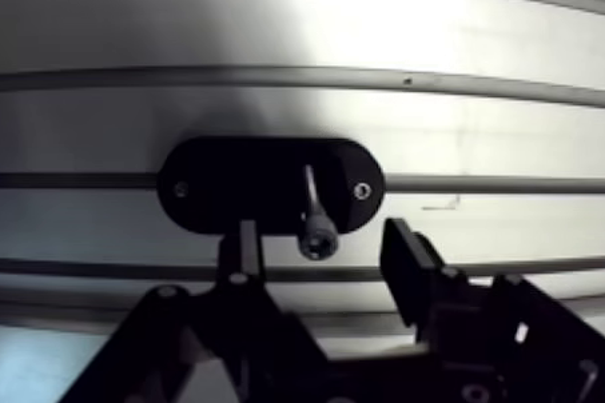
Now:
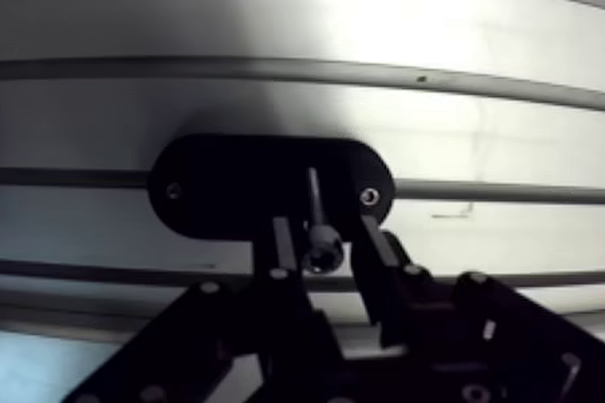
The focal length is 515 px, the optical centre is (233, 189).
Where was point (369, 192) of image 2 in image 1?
[361, 187]
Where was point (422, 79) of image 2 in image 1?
[408, 81]
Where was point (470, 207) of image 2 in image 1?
[458, 199]
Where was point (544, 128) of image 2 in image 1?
[524, 123]
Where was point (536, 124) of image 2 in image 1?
[517, 120]
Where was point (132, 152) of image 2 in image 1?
[141, 156]
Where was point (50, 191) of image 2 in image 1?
[64, 193]
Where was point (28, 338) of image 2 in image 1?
[44, 333]
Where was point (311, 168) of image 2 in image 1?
[307, 166]
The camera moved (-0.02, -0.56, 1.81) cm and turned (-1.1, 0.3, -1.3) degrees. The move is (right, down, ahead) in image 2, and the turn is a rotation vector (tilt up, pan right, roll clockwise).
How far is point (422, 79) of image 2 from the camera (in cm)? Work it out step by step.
Same point in image 1: (408, 81)
Lens distortion: too large to triangulate
Estimated depth: about 21.0 cm
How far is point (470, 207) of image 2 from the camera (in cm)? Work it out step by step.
Same point in image 1: (458, 199)
Lens distortion: too large to triangulate
Estimated depth: about 22.3 cm
